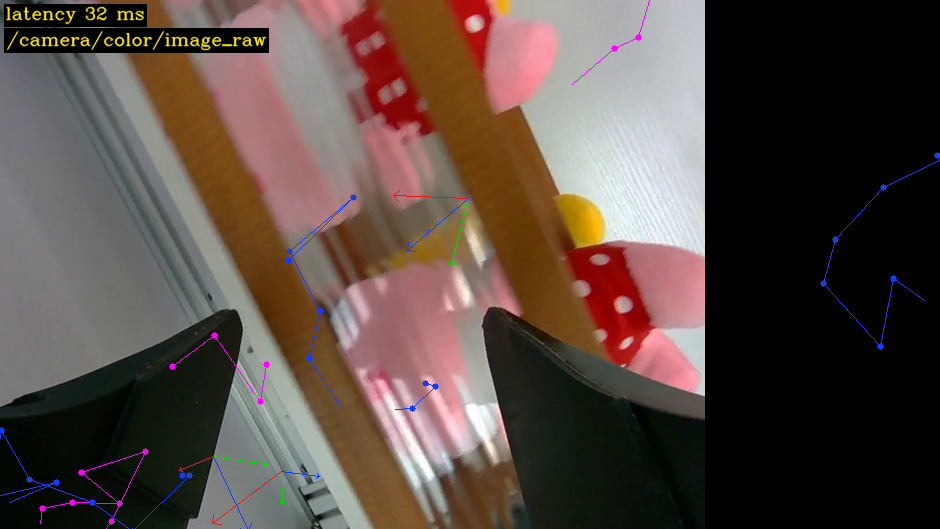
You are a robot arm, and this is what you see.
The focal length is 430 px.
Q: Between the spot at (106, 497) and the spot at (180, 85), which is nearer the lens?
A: the spot at (106, 497)
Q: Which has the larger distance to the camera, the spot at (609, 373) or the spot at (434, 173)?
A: the spot at (434, 173)
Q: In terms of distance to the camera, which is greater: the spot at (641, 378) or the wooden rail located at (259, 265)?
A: the wooden rail located at (259, 265)
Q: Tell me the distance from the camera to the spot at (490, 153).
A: about 13.9 centimeters
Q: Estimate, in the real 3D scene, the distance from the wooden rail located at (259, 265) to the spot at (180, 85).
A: about 6.9 centimeters
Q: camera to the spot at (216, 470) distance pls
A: about 46.4 centimeters
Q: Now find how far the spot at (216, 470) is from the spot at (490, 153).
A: about 46.0 centimeters
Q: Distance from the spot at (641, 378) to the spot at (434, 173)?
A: about 8.6 centimeters
